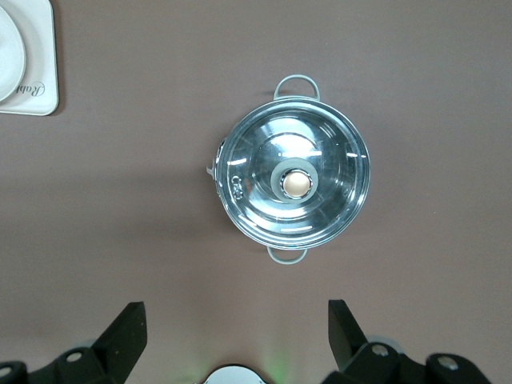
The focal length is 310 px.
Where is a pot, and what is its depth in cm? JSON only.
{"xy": [290, 170], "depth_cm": 44.3}
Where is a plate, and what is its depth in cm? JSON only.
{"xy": [13, 58], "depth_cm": 57.2}
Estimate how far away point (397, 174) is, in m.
0.610
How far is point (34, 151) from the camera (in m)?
0.613
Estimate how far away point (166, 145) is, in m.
0.608
